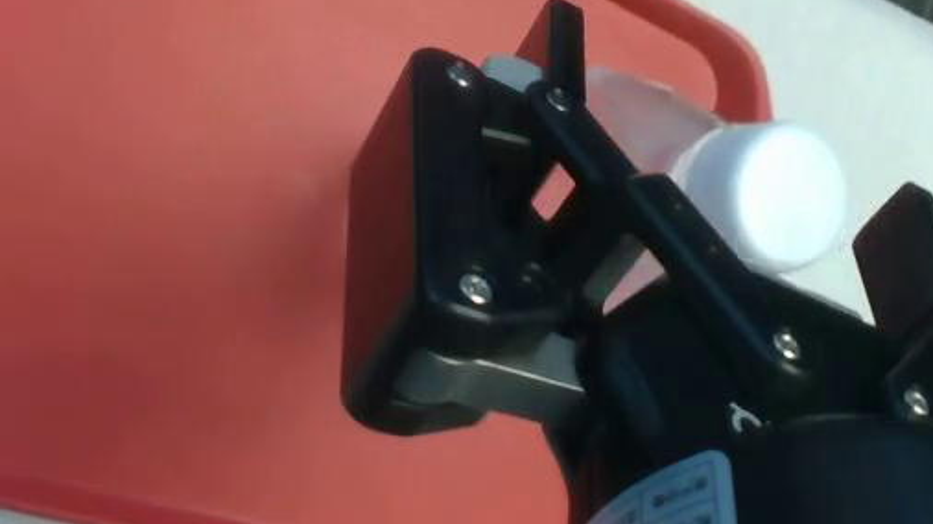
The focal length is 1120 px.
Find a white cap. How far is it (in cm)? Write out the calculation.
Pixel: (767, 185)
Edges: (721, 130), (827, 250)
Size in the image = √((827 − 721)² + (250 − 130)²) = 160 px
Actual size ≈ 3.4 cm
Depth = focal length × actual size / size in the image = 1120 × 3.4 / 160 = 23.8 cm
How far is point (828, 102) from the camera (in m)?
0.53
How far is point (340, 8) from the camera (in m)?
0.41
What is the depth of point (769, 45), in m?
0.51
